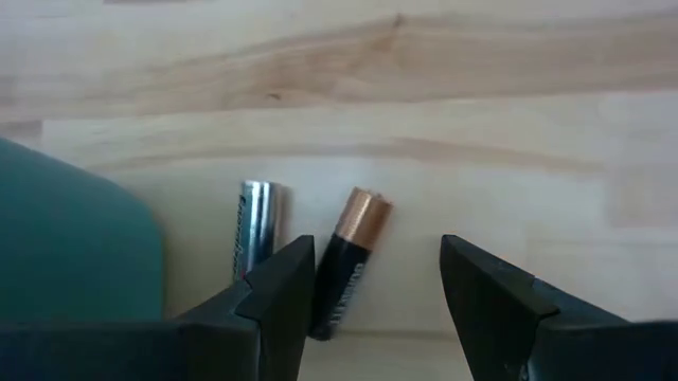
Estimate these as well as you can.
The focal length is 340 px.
**Gripper needs to go left or right to reach the silver battery near (x=262, y=194)?**
left

**how should u move the fingers to reach the black-and-copper battery near (x=366, y=213) (side, height, depth)**
left: 0.4 centimetres, then up: 1.2 centimetres, then forward: 0.2 centimetres

**Say whether I should move up or down, in my camera's view, to point at the silver battery near (x=262, y=194).**
up

